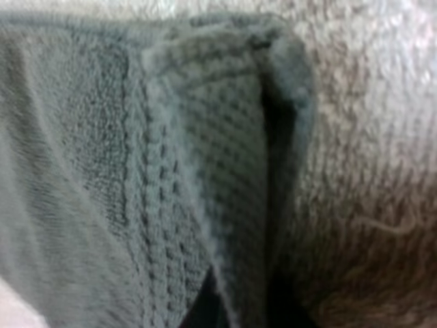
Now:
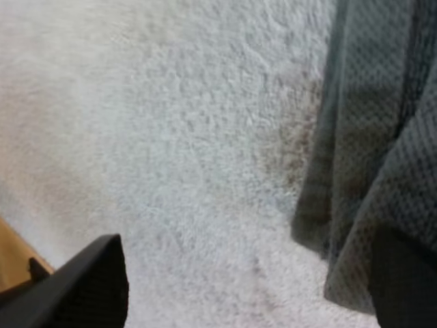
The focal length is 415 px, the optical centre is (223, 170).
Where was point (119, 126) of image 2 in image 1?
out of view
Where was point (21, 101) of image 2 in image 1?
out of view
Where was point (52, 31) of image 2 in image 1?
out of view
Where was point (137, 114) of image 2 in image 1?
out of view
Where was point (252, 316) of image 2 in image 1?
out of view
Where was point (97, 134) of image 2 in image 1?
out of view
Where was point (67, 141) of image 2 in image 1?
out of view
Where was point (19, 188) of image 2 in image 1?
out of view
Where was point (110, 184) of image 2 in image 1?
out of view
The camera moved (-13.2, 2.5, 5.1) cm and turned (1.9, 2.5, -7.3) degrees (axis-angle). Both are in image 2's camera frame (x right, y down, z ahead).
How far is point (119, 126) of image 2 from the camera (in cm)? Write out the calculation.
Same point in image 1: out of view, so can't triangulate
Estimated depth ≈ 23.2 cm
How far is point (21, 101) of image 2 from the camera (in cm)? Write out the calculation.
Same point in image 1: out of view, so can't triangulate
Estimated depth ≈ 30.8 cm
